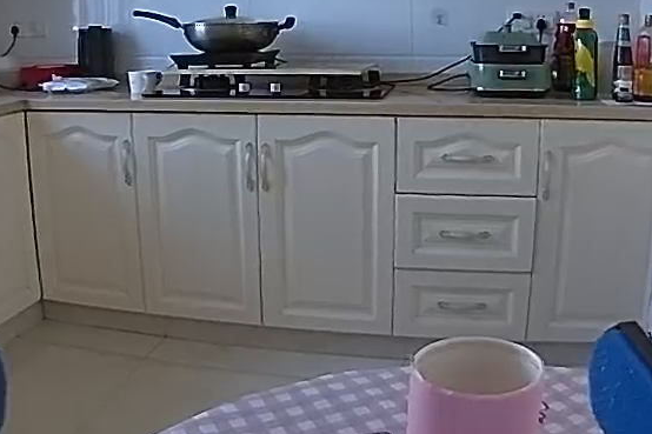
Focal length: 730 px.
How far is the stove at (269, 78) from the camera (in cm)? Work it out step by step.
True size ≈ 69.9 cm
Edge pixels: (166, 75), (385, 82)
Size in pixels = √((385 − 166)² + (82 − 75)²) = 219 px
Depth = focal length × true size / size in pixels = 730 × 69.9 / 219 = 233.0 cm
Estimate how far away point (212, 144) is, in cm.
214.8
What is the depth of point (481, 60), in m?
2.08
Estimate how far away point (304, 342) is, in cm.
217.9
